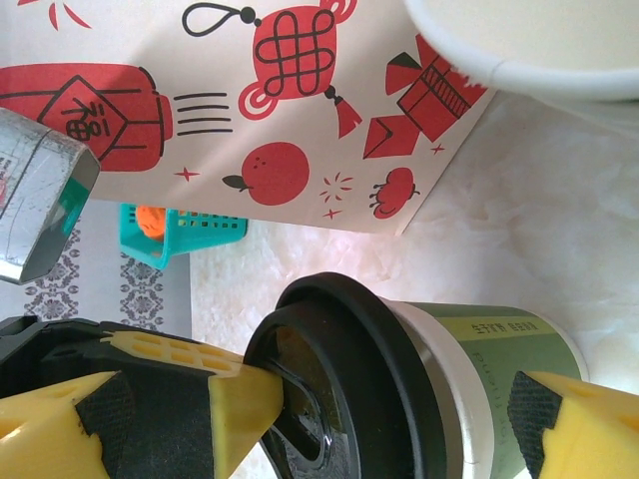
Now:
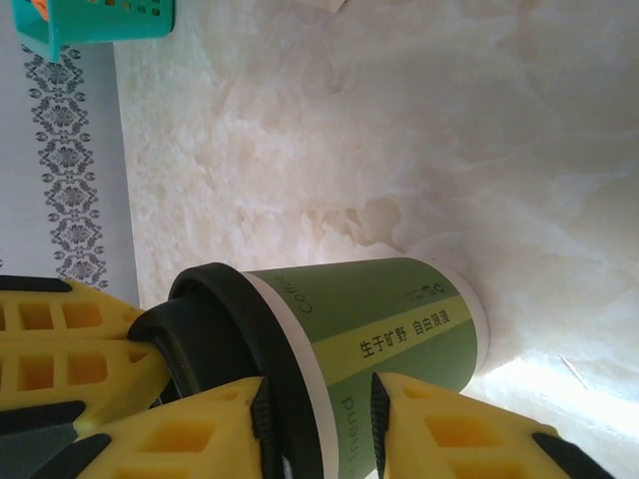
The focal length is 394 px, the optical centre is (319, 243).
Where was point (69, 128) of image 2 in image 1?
[147, 314]
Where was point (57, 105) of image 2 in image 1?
[140, 296]
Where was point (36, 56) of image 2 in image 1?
[130, 259]
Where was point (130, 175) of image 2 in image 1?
hidden
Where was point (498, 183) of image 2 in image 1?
hidden
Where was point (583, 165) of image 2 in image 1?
[582, 324]
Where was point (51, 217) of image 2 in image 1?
hidden
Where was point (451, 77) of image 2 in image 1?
[472, 267]
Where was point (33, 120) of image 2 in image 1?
[120, 309]
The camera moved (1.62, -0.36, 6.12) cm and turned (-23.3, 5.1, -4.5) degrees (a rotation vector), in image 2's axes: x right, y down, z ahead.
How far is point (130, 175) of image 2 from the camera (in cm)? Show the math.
Match in image 1: hidden, so can't triangulate
Depth ≈ 58.2 cm
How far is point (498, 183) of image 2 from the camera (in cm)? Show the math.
Match in image 1: hidden, so can't triangulate
Depth ≈ 15.3 cm
